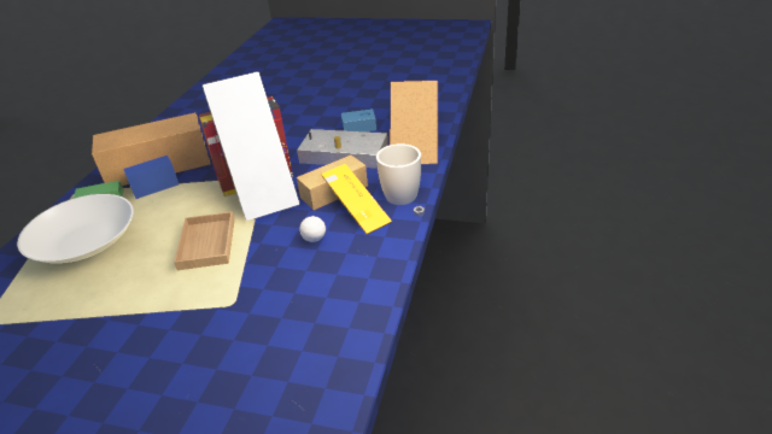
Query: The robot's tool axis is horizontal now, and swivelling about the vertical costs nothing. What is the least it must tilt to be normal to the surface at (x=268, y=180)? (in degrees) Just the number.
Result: 32
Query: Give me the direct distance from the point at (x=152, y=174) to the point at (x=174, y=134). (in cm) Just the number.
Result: 9
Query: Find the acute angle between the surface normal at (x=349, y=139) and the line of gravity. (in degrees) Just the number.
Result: 0
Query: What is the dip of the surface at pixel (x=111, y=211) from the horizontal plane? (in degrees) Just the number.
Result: 37
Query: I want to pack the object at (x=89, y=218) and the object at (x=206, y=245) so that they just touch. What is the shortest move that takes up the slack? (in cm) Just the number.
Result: 8
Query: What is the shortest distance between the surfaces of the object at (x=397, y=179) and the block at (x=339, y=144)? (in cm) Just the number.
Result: 7
